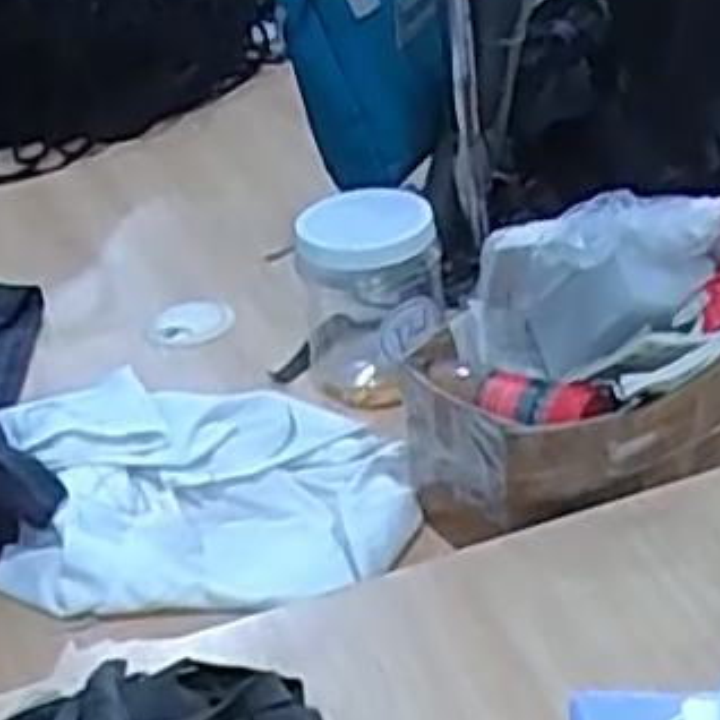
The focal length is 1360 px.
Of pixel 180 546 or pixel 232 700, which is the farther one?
pixel 180 546

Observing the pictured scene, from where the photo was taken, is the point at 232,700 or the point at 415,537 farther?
the point at 415,537

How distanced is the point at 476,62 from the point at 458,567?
0.42 m

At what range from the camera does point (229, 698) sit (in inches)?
22.53

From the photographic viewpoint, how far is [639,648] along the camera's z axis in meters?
0.65

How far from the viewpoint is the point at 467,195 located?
3.395ft

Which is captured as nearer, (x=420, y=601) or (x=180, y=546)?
(x=420, y=601)

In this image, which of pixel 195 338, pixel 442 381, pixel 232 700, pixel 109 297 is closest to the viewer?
pixel 232 700

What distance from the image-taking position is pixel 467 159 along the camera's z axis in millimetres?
1019

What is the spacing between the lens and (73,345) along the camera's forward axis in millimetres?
1056

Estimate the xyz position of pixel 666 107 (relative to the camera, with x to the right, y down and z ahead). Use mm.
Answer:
(230, -190, 998)

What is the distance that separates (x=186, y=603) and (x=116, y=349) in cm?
33.1

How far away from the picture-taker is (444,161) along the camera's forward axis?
1.02 m

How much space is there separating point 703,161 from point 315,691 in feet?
1.90

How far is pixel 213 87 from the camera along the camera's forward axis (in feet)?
4.72

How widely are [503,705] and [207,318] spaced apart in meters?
0.47

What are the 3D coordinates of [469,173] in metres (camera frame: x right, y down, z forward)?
(0.084, -0.143, 1.026)

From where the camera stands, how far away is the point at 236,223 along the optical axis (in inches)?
47.67

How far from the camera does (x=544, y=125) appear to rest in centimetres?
102.7

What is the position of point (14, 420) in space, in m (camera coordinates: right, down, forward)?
(-0.219, 0.037, 0.887)

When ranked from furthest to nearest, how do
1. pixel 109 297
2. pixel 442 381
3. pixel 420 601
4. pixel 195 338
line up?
1. pixel 109 297
2. pixel 195 338
3. pixel 442 381
4. pixel 420 601

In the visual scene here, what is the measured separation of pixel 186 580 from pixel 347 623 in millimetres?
133

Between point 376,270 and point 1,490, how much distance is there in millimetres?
269
